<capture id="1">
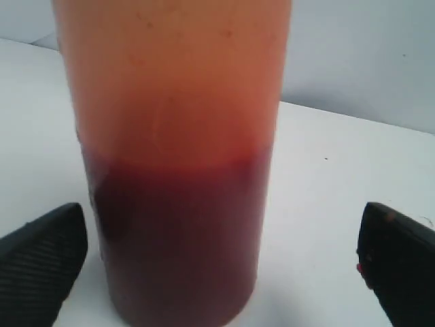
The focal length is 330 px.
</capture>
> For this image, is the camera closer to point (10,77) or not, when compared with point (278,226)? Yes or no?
no
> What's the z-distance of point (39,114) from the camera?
33.9 centimeters
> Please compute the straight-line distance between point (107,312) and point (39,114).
25.2 centimeters
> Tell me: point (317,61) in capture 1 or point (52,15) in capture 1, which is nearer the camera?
point (317,61) in capture 1
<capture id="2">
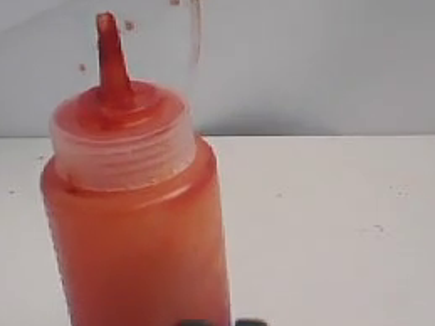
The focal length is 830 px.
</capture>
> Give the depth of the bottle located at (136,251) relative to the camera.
33.0 centimeters
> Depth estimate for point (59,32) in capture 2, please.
70.4 centimeters
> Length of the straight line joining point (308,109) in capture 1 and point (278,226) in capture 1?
22.0 centimeters
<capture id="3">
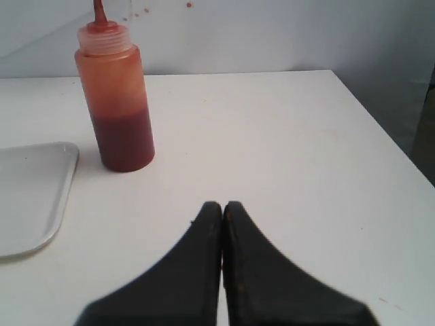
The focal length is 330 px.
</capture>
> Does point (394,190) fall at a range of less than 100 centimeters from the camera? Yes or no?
yes
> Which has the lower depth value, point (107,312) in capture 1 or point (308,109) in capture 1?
point (107,312) in capture 1
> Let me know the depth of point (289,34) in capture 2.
69.6 centimeters
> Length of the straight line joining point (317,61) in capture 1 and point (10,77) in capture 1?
37.7 centimeters
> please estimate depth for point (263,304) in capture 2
51.6 centimeters
